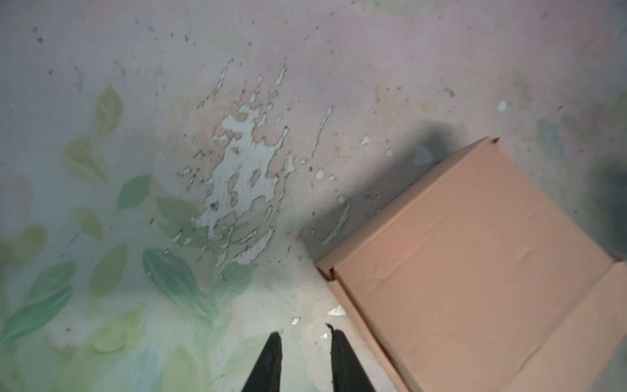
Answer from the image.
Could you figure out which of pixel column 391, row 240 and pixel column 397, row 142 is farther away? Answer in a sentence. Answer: Looking at pixel column 391, row 240 and pixel column 397, row 142, the one further back is pixel column 397, row 142.
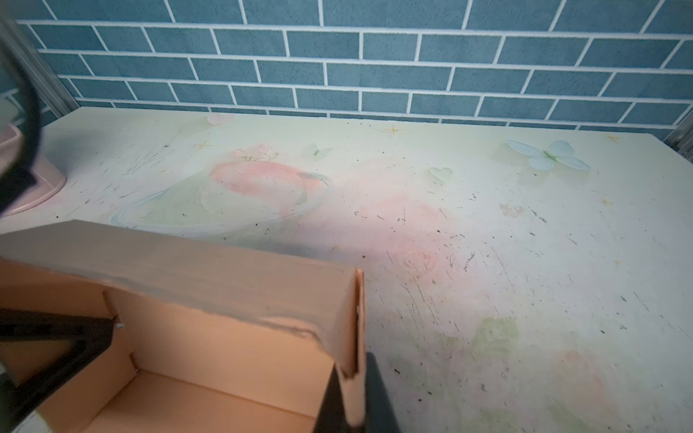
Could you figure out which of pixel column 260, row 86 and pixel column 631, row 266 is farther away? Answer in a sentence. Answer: Looking at pixel column 260, row 86 and pixel column 631, row 266, the one further back is pixel column 260, row 86.
